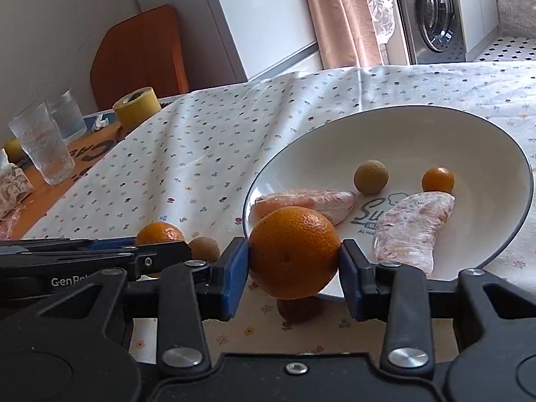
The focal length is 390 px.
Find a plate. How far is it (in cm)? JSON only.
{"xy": [415, 140], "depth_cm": 31.7}
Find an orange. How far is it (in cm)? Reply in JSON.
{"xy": [294, 245], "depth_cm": 12.2}
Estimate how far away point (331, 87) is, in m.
0.521
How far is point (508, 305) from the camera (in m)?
0.072
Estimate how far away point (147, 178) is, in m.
0.446
